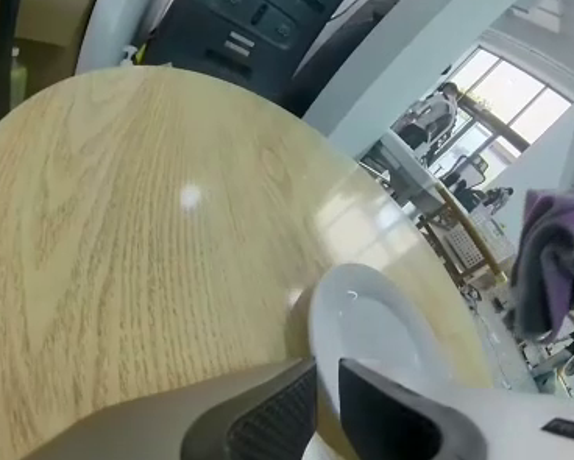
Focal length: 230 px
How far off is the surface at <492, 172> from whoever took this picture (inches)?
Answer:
about 139.5 inches
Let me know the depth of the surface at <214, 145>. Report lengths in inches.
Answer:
about 7.6 inches
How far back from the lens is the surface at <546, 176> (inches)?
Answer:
about 103.6 inches
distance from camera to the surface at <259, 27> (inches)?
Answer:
about 27.9 inches
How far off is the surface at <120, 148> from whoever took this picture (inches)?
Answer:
about 5.1 inches
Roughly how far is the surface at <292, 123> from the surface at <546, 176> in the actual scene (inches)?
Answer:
about 204.2 inches
